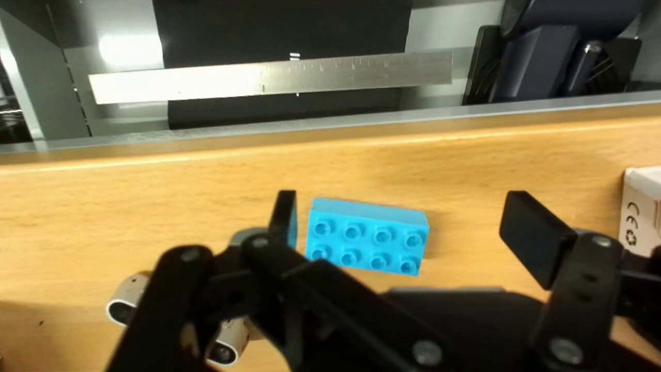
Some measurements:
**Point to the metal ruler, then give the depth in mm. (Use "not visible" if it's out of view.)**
(273, 77), 307 mm

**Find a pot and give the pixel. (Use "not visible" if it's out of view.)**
not visible

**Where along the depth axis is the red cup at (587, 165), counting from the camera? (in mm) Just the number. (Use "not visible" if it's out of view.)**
not visible

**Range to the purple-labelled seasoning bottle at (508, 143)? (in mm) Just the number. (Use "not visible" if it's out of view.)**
not visible

